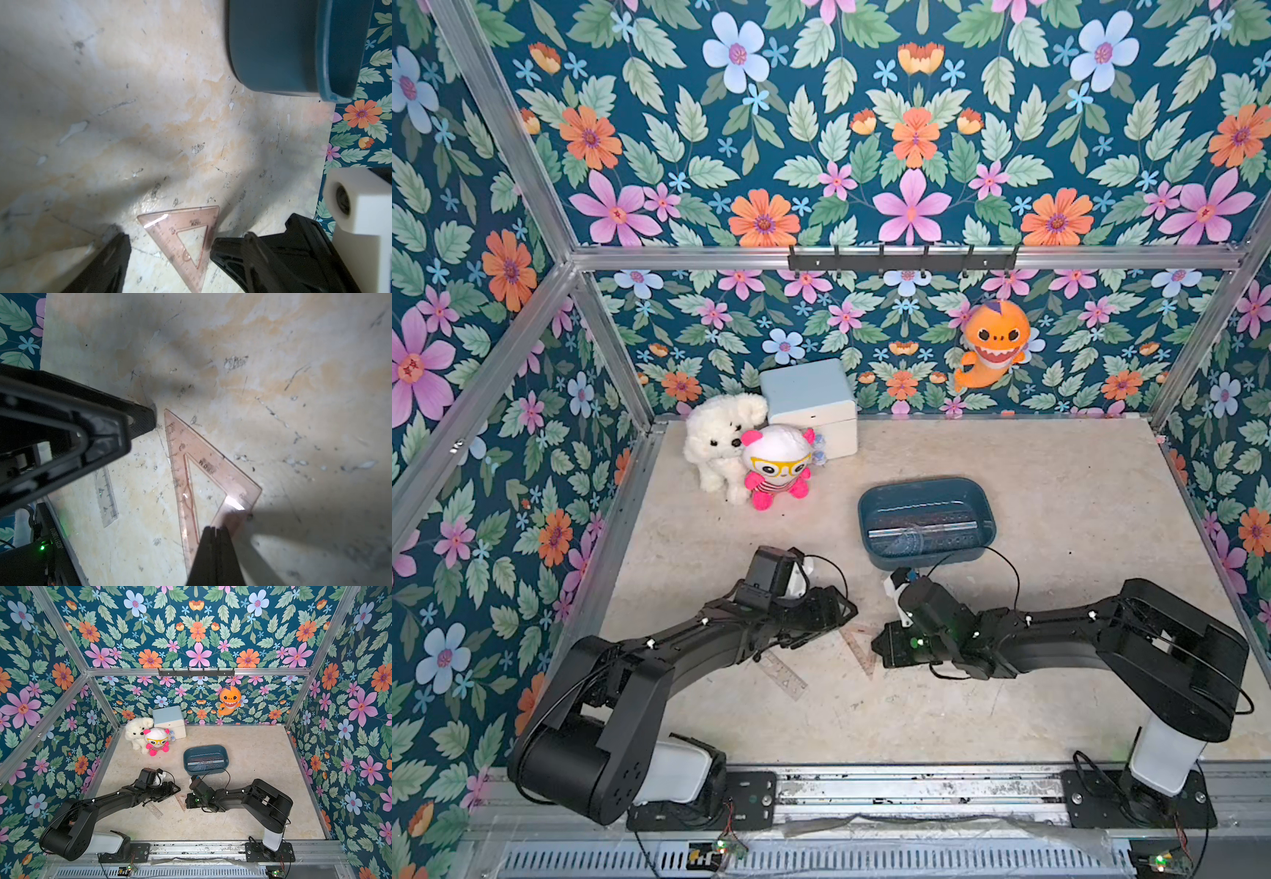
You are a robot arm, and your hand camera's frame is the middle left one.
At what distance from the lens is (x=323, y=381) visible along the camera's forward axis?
68 mm

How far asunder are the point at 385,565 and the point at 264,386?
81mm

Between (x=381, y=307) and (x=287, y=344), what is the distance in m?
0.033

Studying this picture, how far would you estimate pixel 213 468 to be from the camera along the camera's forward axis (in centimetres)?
10.5

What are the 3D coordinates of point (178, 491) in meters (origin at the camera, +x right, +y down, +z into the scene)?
(-0.011, 0.034, 0.124)

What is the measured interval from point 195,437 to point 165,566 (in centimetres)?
9.4

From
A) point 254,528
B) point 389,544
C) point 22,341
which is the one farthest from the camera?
point 22,341

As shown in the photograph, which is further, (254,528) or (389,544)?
(254,528)

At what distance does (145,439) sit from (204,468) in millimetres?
64

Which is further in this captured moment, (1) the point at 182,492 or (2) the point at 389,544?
(1) the point at 182,492

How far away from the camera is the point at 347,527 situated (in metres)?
0.063

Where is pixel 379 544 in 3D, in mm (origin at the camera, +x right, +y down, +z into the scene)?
(67, 36, 57)

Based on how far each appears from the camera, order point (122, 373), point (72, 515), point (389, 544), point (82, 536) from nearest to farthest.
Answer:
point (389, 544) < point (122, 373) < point (82, 536) < point (72, 515)

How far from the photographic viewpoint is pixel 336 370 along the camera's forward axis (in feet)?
0.214

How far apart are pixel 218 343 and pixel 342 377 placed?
67 millimetres

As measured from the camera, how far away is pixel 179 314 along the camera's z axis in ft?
0.405

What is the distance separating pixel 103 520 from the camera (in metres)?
0.199

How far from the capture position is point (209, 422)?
0.350 feet

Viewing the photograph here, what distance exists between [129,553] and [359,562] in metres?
0.170

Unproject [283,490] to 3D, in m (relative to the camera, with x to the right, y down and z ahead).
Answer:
(0.042, 0.023, 0.079)

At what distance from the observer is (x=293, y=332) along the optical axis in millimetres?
76

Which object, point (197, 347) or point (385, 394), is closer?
point (385, 394)

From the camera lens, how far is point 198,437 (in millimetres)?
113
